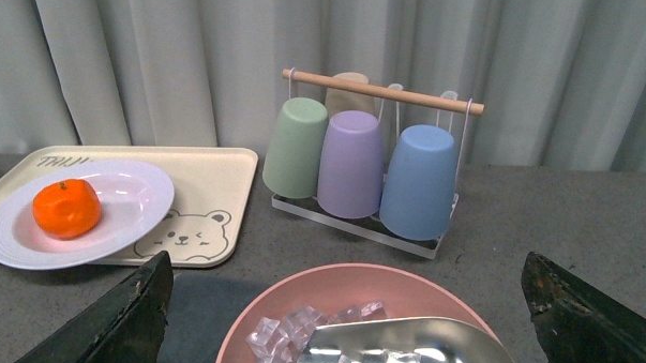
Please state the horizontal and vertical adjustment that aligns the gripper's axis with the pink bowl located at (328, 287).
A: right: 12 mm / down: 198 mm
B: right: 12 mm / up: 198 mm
A
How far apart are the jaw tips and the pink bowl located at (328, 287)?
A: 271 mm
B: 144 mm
A
